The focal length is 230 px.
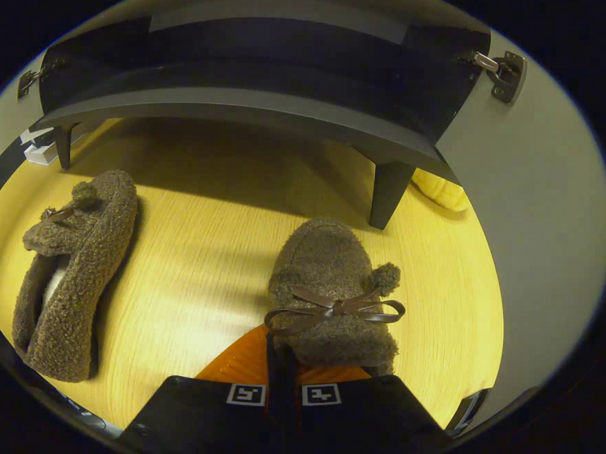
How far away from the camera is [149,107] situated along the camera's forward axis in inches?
4.30

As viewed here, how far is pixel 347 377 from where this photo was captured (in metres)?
0.08

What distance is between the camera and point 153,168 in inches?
8.30

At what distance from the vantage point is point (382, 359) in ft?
0.29

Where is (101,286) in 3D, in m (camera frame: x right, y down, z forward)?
(-0.147, 0.050, 0.105)

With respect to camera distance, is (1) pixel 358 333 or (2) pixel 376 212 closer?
(1) pixel 358 333

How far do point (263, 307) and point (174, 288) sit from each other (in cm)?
7.3

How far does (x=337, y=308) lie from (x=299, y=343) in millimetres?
29

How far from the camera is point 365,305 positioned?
0.374ft

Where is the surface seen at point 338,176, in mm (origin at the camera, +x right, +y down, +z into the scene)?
(46, -74, 277)

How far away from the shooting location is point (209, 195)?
20.9cm

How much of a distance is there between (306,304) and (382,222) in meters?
0.16

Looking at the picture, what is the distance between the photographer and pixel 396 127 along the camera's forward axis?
5.89 inches

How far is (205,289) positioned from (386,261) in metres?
0.18

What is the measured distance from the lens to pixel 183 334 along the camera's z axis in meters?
0.13

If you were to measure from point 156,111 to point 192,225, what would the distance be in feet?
0.39

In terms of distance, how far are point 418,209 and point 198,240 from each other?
0.936ft

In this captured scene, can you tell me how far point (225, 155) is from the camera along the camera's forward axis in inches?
9.89

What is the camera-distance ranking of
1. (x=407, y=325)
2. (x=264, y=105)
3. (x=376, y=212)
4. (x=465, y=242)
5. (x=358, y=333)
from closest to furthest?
1. (x=358, y=333)
2. (x=264, y=105)
3. (x=407, y=325)
4. (x=376, y=212)
5. (x=465, y=242)

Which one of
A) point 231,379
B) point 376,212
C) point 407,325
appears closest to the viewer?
point 231,379

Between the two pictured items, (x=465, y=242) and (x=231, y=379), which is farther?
(x=465, y=242)

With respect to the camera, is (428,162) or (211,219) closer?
(428,162)

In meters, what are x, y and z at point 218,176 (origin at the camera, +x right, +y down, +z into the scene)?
(-0.092, -0.064, 0.228)
